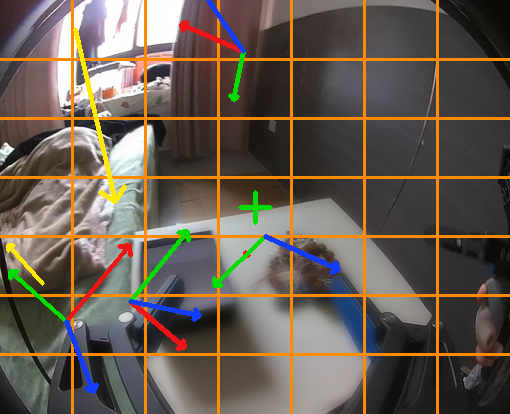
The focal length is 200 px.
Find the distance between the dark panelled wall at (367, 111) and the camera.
591 millimetres.
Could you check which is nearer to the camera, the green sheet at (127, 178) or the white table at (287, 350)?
The white table.
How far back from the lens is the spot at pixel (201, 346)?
191 millimetres.
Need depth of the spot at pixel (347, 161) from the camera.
764 millimetres.
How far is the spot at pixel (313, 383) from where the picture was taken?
162 millimetres.
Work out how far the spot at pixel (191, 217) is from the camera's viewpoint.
1024 millimetres.
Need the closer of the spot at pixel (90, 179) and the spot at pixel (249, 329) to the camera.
The spot at pixel (249, 329).
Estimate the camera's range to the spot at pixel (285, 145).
1191 millimetres.
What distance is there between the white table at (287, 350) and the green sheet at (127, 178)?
571 millimetres.
